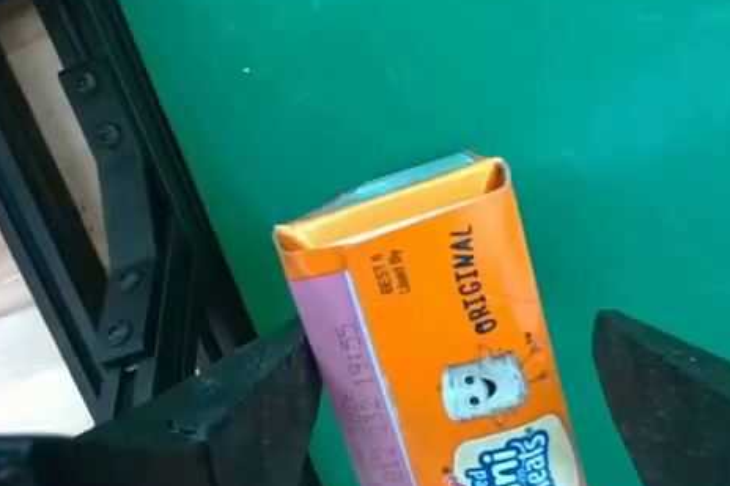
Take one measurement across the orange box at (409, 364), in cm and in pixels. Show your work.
Real size ≈ 4.1 cm
Edge pixels: (325, 386), (547, 331)
Size in the image = √((547 − 325)² + (386 − 331)²) = 229 px
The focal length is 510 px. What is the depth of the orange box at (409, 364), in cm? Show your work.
Depth = focal length × real size ÷ size in the image = 510 × 4.1 ÷ 229 = 9.1 cm
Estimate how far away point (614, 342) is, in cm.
9.6
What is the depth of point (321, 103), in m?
0.21
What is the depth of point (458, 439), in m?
0.09
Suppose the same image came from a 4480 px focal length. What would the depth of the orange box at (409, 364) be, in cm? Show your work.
Depth = focal length × real size ÷ size in the image = 4480 × 4.1 ÷ 229 = 80.2 cm
